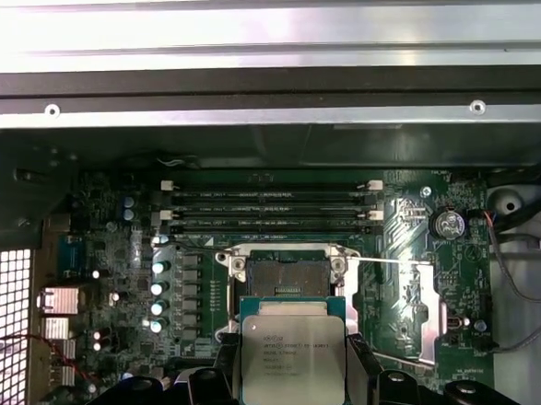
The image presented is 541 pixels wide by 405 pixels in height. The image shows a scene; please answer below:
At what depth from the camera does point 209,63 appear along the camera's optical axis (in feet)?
0.95

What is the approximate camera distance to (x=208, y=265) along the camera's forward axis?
0.26 m

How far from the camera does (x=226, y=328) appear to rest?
257 mm

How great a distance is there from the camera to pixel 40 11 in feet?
0.96

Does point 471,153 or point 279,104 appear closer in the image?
point 279,104

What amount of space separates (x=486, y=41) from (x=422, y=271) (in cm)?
19.9

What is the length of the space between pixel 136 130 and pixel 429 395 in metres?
0.12

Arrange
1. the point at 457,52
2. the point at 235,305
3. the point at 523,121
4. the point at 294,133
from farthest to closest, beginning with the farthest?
1. the point at 457,52
2. the point at 235,305
3. the point at 294,133
4. the point at 523,121

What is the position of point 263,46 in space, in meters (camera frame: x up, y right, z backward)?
(0.124, -0.006, -0.289)

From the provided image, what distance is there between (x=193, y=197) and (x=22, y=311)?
0.416 ft

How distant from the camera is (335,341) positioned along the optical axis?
0.15 meters

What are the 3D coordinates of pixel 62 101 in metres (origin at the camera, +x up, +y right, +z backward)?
(0.033, -0.069, -0.119)

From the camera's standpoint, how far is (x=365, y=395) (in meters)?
0.11

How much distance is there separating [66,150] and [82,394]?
171 mm

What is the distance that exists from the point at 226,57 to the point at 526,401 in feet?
1.12

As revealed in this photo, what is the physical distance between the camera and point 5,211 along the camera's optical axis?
0.18 m

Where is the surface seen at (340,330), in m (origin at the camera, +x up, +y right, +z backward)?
(-0.052, 0.028, -0.146)

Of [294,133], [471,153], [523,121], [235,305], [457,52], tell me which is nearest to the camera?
[523,121]

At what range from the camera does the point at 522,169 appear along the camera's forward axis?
0.25 m

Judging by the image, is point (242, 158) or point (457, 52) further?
point (457, 52)

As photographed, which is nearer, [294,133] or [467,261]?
[294,133]

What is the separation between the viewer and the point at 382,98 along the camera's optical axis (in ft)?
0.38
